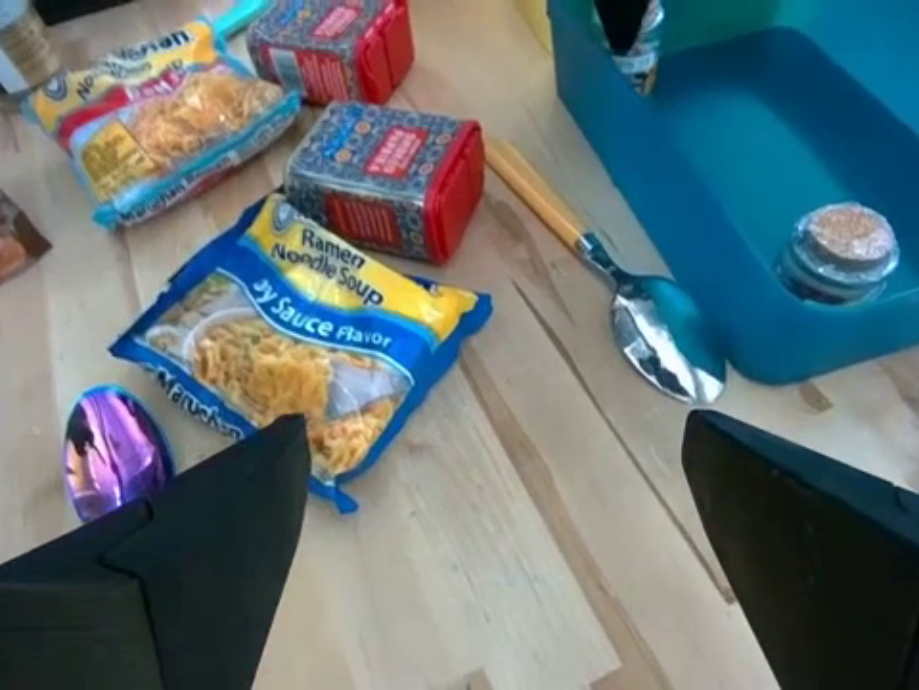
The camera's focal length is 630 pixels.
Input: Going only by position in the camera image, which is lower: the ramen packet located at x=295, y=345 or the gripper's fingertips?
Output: the gripper's fingertips
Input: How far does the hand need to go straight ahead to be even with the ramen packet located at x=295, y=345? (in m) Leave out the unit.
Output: 0.145
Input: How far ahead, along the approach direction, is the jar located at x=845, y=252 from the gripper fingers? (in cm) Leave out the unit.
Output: 12.9
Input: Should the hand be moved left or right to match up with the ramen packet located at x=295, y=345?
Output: left
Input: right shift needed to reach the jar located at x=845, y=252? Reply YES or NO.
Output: YES
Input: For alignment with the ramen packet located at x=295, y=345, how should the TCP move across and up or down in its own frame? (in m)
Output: left by 0.077 and down by 0.037
